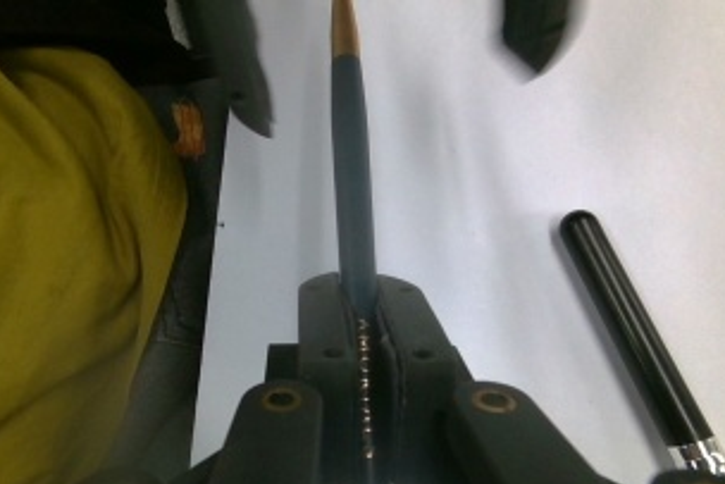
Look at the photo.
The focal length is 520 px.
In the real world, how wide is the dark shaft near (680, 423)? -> 0.011 m.
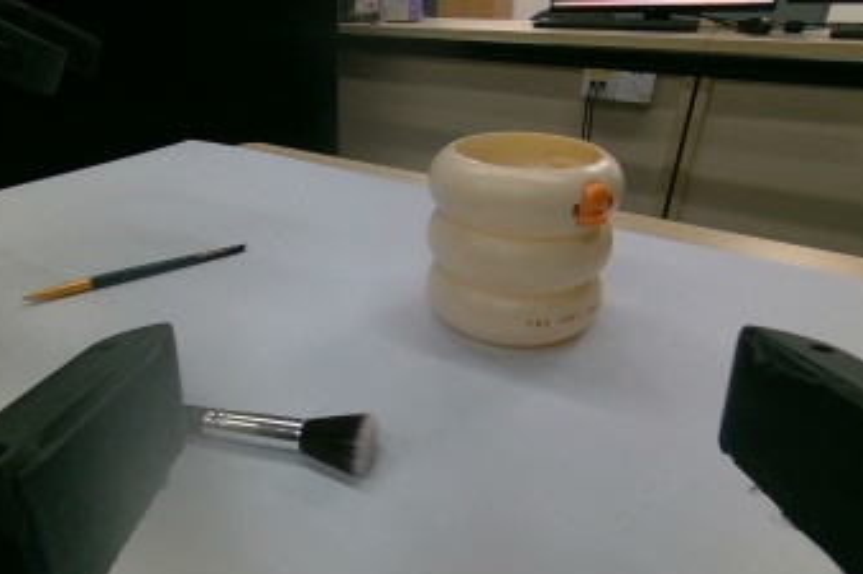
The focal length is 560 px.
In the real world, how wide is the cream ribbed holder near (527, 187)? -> 0.097 m.
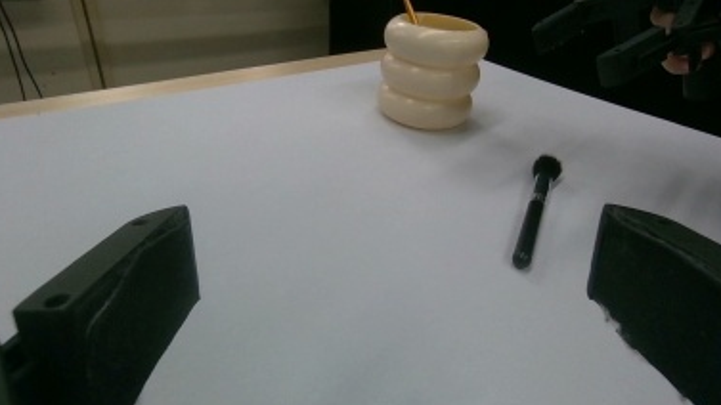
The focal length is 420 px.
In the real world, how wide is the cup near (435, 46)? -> 0.099 m.
